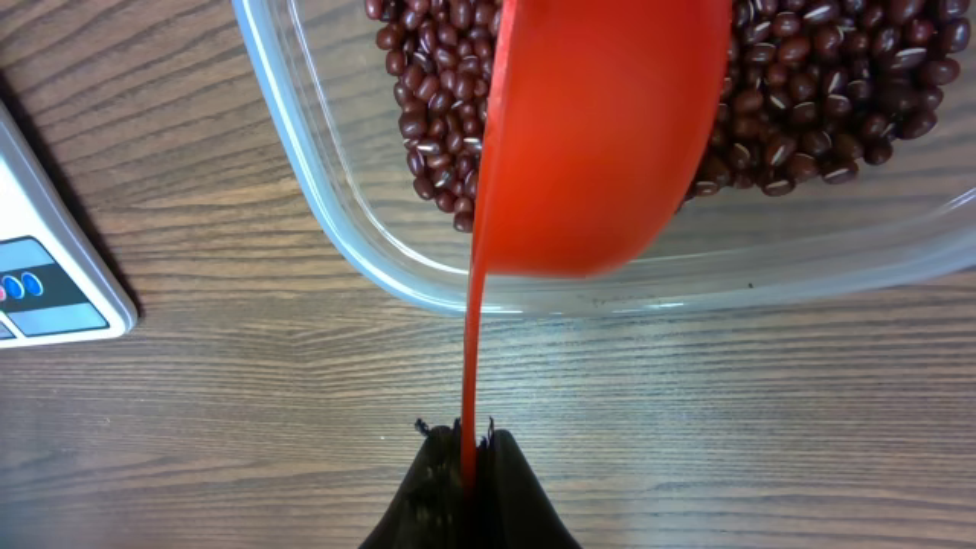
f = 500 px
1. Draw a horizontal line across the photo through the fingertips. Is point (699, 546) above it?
No
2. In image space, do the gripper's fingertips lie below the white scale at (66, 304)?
Yes
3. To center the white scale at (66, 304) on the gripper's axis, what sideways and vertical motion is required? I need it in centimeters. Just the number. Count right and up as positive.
[-21, -5]
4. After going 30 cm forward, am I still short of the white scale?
No
